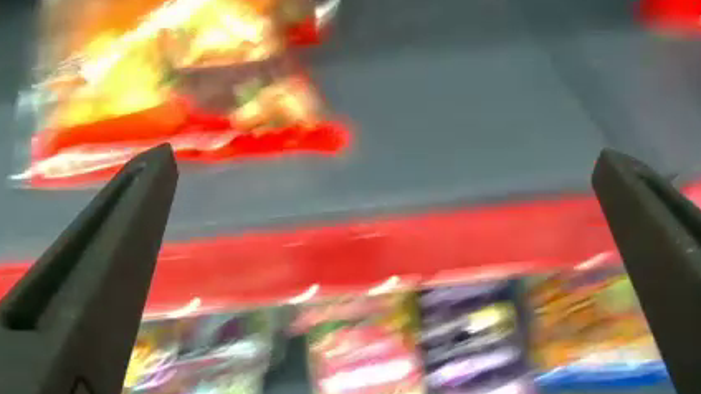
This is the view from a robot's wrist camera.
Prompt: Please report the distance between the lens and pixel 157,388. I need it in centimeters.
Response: I'd say 61.3 centimeters.

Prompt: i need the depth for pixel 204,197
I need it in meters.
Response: Estimated at 0.283 meters.

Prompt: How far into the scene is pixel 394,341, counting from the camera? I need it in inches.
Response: Approximately 24.2 inches.

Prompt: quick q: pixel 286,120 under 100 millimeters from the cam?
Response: no

